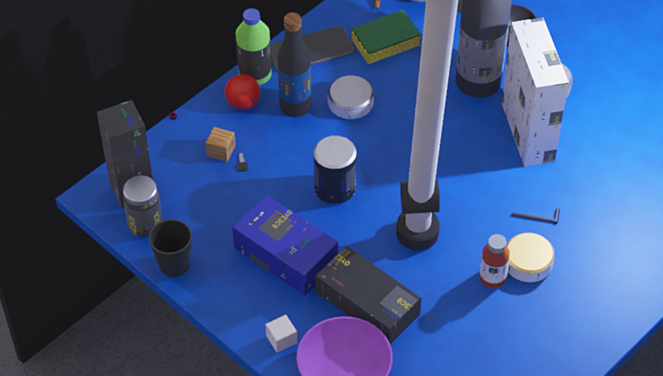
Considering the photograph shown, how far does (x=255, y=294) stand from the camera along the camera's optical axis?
274.5 centimetres

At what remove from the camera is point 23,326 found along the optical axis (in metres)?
3.602

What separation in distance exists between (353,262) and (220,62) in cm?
99.6

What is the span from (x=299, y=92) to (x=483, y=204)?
1.293 ft

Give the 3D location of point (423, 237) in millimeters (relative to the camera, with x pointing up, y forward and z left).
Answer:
(-86, 2775, -159)

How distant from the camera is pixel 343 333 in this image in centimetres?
267.7

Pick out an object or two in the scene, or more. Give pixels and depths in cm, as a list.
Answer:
- box (367,294): 268.3 cm
- hex key (539,218): 283.5 cm

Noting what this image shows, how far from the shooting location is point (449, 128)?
2971mm

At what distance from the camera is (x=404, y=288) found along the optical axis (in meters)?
2.690

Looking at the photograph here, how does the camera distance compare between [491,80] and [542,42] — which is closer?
[542,42]

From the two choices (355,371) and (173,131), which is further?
(173,131)

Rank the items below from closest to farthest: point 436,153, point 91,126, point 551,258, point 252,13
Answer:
1. point 436,153
2. point 551,258
3. point 252,13
4. point 91,126

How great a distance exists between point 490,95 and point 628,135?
0.268 m

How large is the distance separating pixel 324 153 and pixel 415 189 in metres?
0.202

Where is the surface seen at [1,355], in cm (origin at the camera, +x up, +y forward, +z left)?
(-38.5, 370.6, 76.0)

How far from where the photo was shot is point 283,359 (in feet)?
8.748

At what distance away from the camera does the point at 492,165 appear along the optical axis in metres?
2.917

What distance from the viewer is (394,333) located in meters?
2.668
